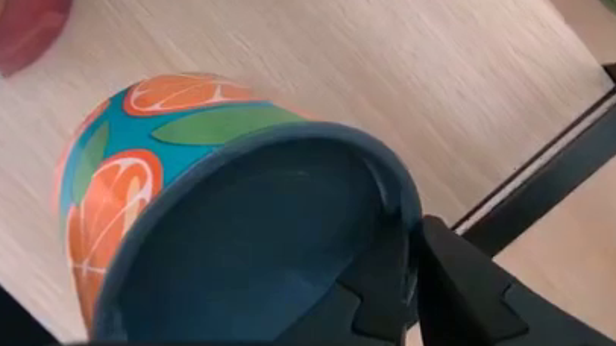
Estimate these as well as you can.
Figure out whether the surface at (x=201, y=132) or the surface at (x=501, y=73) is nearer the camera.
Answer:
The surface at (x=201, y=132)
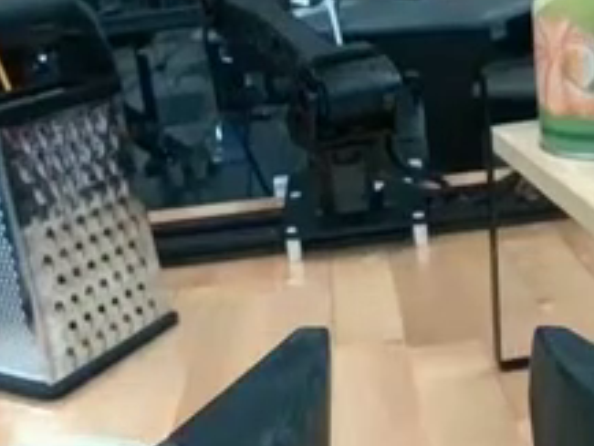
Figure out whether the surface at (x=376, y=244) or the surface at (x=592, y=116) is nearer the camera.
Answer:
The surface at (x=592, y=116)
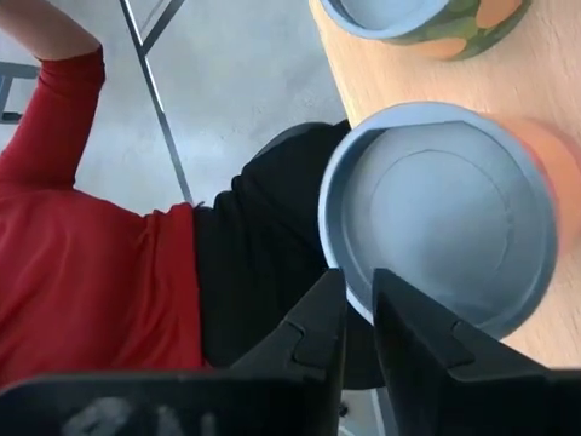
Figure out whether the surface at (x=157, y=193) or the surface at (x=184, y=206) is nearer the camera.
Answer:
The surface at (x=184, y=206)
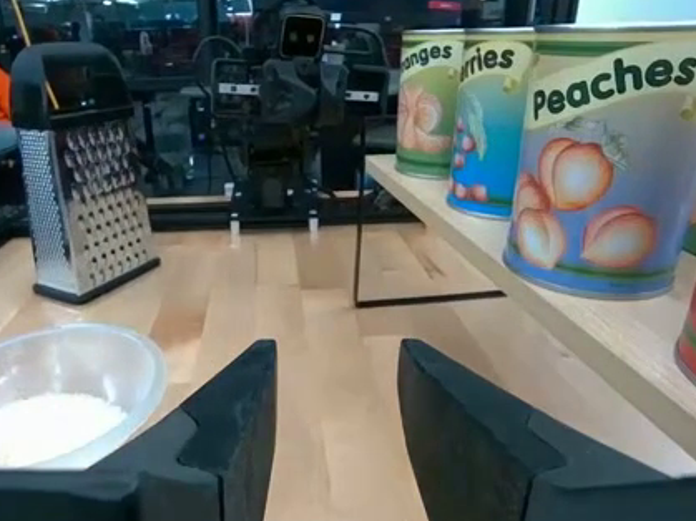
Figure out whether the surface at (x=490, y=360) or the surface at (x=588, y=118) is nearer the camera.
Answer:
The surface at (x=588, y=118)
